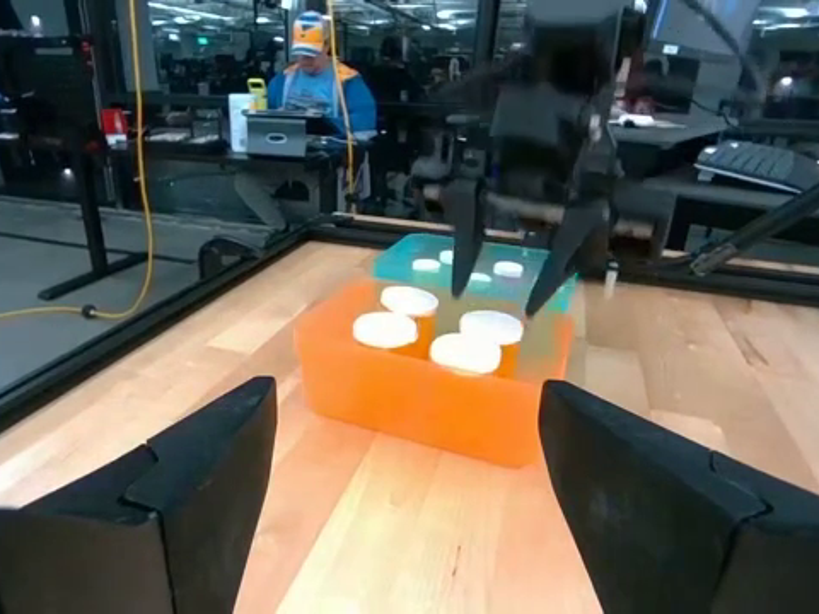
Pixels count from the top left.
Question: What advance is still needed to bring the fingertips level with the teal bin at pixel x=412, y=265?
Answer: 43.5 centimeters in the pointing direction.

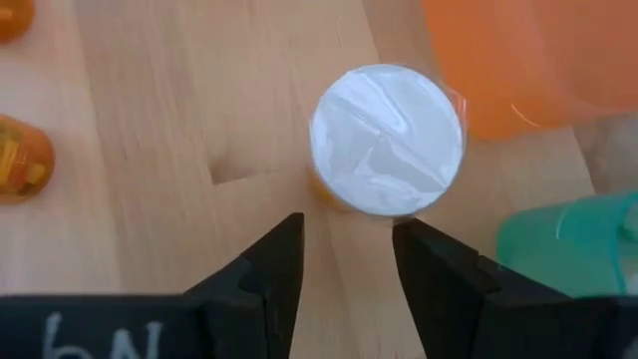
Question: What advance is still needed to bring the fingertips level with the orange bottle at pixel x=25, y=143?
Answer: 3.1 centimeters in the pointing direction.

